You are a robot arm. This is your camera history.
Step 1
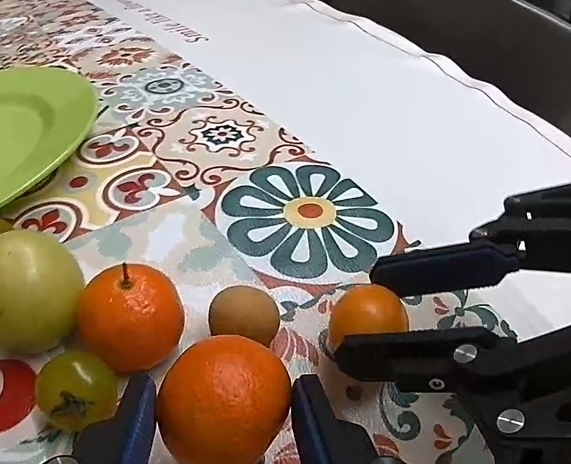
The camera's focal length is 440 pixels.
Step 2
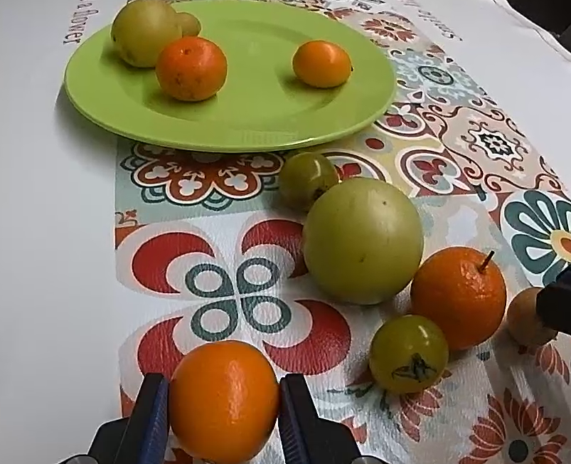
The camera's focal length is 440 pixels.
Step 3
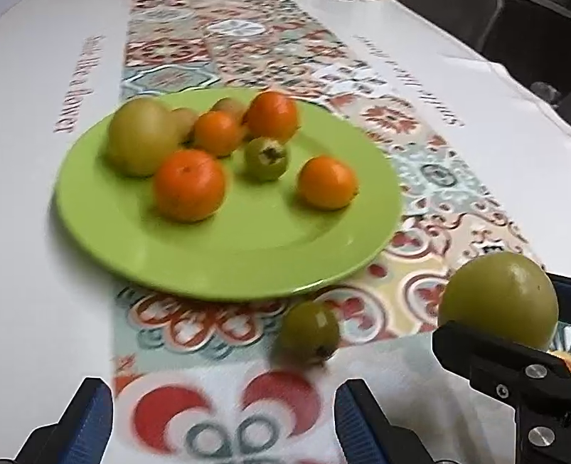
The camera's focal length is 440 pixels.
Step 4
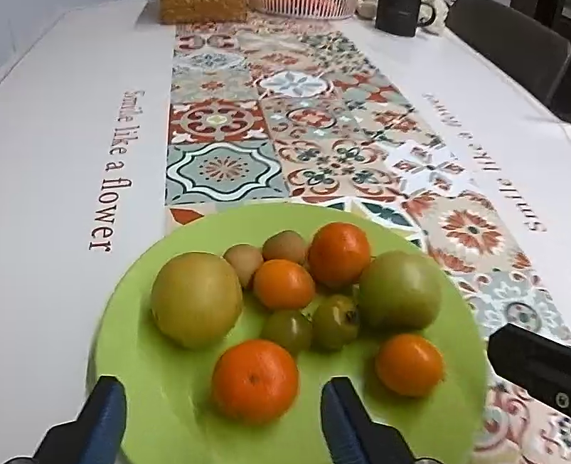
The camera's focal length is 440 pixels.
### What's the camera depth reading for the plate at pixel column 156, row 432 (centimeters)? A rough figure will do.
18 cm

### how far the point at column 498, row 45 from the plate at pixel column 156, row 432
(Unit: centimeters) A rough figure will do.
88 cm

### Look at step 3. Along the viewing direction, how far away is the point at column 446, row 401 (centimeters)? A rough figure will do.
19 cm

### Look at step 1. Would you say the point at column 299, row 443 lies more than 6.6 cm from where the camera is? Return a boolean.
true

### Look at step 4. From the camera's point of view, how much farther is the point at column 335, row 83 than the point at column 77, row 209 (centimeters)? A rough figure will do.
22 cm

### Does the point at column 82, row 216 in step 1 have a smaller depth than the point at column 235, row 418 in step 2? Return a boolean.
false

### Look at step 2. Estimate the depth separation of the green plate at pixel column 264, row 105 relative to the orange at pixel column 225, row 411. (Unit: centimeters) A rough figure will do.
16 cm

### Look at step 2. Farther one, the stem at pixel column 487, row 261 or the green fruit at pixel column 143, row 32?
the green fruit

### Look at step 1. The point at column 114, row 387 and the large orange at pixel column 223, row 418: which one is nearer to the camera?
the large orange at pixel column 223, row 418

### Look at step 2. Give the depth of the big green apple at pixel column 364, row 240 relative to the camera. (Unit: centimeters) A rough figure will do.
15 cm

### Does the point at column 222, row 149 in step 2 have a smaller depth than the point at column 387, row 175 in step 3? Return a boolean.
true

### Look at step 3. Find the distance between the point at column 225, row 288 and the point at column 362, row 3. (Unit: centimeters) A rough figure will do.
82 cm

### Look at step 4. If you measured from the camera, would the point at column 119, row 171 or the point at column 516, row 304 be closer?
the point at column 516, row 304

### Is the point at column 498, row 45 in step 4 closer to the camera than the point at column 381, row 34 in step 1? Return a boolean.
false

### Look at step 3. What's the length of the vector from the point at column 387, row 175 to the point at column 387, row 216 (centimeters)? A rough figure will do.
4 cm

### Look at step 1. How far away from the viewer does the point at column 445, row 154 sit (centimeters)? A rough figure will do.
31 cm

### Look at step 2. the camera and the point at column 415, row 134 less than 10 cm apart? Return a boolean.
false

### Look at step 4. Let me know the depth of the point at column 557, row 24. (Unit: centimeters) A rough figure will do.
149 cm

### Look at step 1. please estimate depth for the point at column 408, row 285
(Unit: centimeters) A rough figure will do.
17 cm

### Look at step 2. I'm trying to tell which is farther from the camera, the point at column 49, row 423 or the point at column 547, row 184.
the point at column 547, row 184

